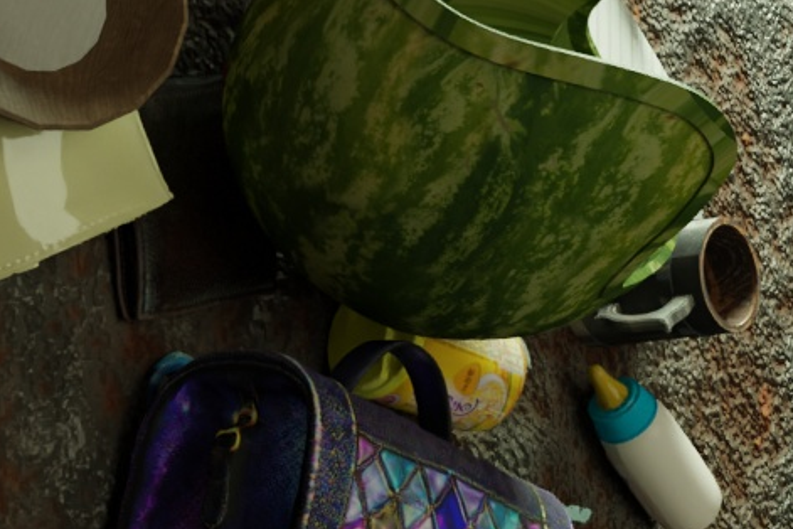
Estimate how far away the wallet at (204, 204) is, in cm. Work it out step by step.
Edge pixels: (193, 76), (193, 308)
True span ≈ 11.8 cm
Span in pixels = 308 - 76 = 232 px
Focal length ≈ 1540 px
Depth = focal length * true span / span in pixels = 1540 * 11.8 / 232 = 78.3 cm
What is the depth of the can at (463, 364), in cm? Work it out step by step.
Edge pixels: (326, 355), (523, 390)
True span ≈ 11.3 cm
Span in pixels = sqrt((523 - 326)^2 + (390 - 355)^2) = 200 px
Depth = focal length * true span / span in pixels = 1540 * 11.3 / 200 = 87.0 cm
